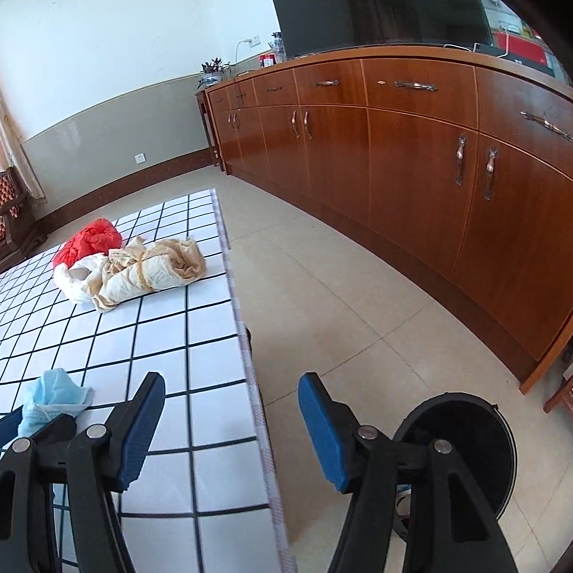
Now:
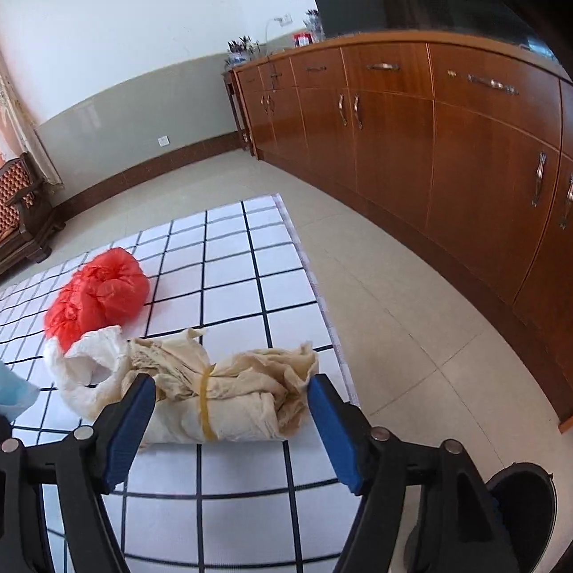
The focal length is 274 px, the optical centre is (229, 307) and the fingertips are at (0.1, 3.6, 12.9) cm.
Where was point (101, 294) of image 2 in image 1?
[93, 241]
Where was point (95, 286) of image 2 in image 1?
[89, 237]
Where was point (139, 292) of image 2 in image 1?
[116, 241]
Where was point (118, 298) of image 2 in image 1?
[103, 243]
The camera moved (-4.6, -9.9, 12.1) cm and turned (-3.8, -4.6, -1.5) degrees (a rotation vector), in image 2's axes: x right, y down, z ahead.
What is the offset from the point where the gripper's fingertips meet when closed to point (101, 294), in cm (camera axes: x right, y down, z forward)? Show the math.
Match in image 1: (93, 241)
Lens distortion: too large to triangulate
Depth ~ 19.7 cm
Right of the camera ~ -9.9 cm
Down from the camera ~ -1.0 cm
From the fingertips = (right, down, depth) - fingertips = (-9.9, -1.0, 19.7) - (0.1, 3.6, 12.9) = (-10.0, -4.6, 6.8) cm
Between the fingers? no
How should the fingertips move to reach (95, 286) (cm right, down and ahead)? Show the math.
Match in image 1: (89, 237)
Lens distortion: too large to triangulate
Depth ~ 19.7 cm
Right of the camera ~ -10.6 cm
Down from the camera ~ -1.6 cm
From the fingertips = (right, down, depth) - fingertips = (-10.6, -1.6, 19.7) - (0.1, 3.6, 12.9) = (-10.7, -5.2, 6.8) cm
Between the fingers? no
